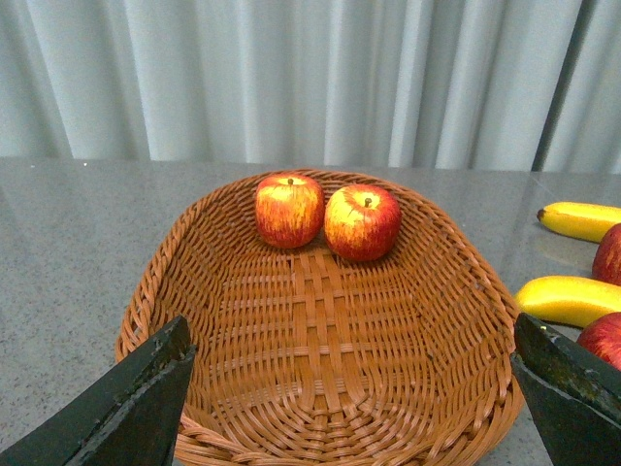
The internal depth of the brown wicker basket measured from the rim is 5 cm.
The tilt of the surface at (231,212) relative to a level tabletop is 63°.
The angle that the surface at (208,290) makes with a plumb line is 34°.
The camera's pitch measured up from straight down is 61°.
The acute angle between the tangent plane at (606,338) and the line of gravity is 53°.
